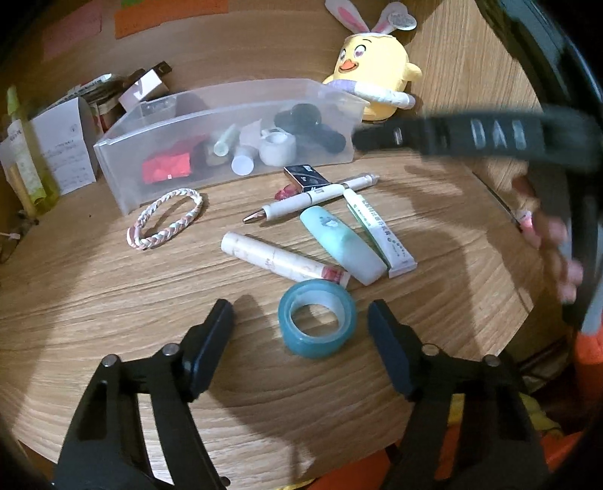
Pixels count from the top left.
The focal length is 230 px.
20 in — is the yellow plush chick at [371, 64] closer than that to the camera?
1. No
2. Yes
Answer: 2
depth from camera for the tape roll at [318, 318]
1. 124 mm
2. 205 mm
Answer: 1
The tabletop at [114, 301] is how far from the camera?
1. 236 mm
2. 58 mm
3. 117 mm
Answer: 3
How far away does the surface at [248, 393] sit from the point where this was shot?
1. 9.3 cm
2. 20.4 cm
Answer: 1
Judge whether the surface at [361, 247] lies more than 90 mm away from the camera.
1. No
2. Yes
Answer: 2
